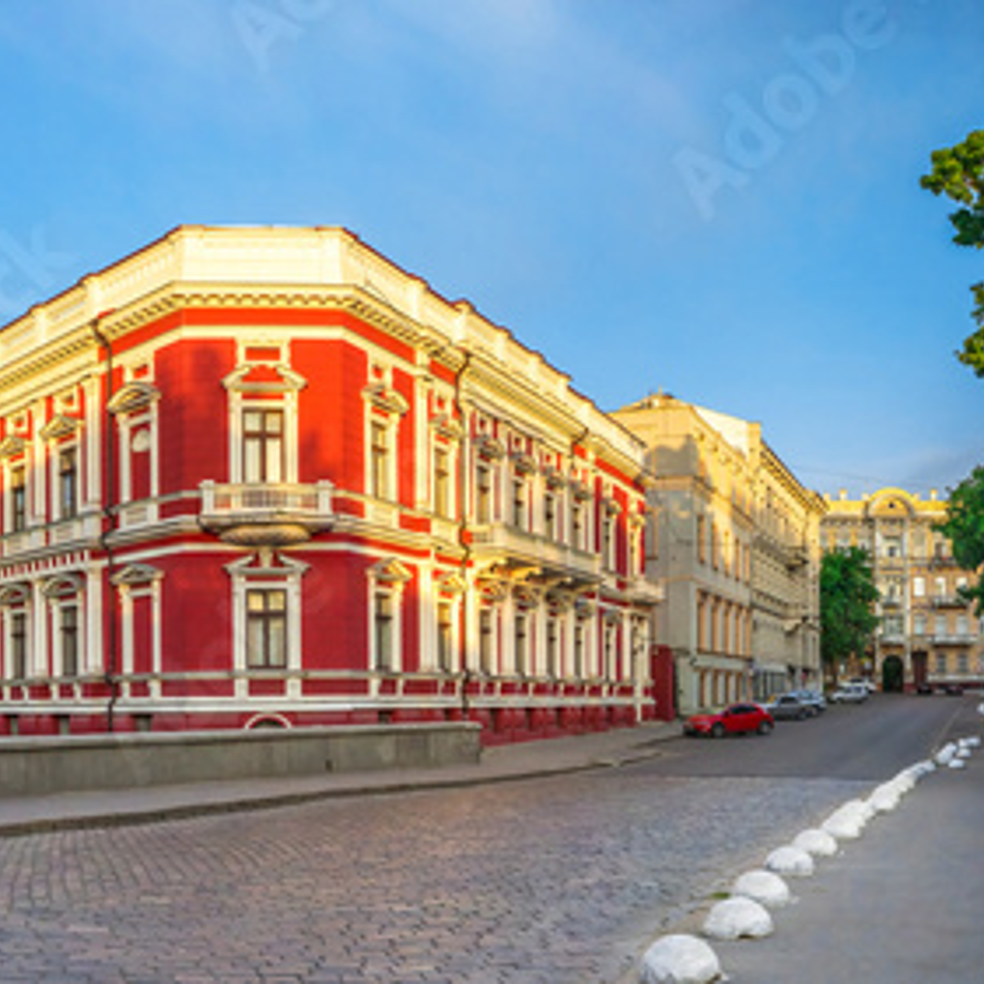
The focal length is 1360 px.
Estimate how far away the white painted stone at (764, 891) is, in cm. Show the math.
Edges: (735, 878), (791, 897)
Real span ≈ 38.9 cm
Span in the image = √((791 − 735)² + (897 − 878)²) = 59 px
Depth = focal length × real span ÷ span in the image = 1360 × 38.9 ÷ 59 = 896.7 cm
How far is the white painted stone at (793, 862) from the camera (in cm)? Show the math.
Edges: (765, 859), (814, 863)
Real span ≈ 37.5 cm
Span in the image = √((814 − 765)² + (863 − 859)²) = 49 px
Depth = focal length × real span ÷ span in the image = 1360 × 37.5 ÷ 49 = 1040.8 cm
